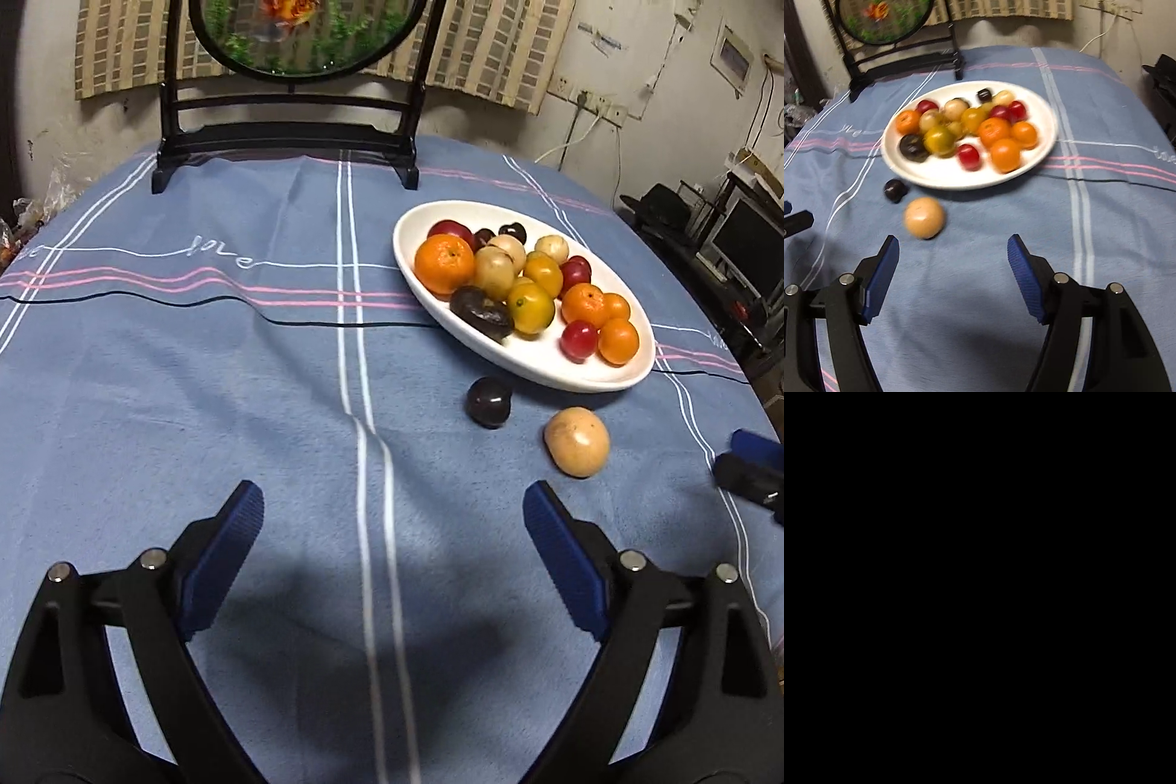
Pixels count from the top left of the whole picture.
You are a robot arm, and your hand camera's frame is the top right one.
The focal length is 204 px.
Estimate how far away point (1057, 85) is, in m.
0.35
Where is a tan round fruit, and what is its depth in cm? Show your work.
Position in the image: (924, 218)
Endpoints: (908, 231), (940, 204)
Size in the image = sqrt((940 - 908)^2 + (231 - 204)^2) = 42 px
Real size ≈ 4.5 cm
Distance from the camera = focal length * real size / size in the image = 204 * 4.5 / 42 = 21.9 cm
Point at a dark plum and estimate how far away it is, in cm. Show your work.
Position in the image: (894, 190)
Endpoints: (886, 182), (902, 197)
Size in the image = sqrt((902 - 886)^2 + (197 - 182)^2) = 22 px
Real size ≈ 2.9 cm
Distance from the camera = focal length * real size / size in the image = 204 * 2.9 / 22 = 26.9 cm
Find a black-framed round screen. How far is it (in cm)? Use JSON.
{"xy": [890, 36], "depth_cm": 44.2}
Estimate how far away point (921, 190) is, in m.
0.26
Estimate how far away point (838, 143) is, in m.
0.36
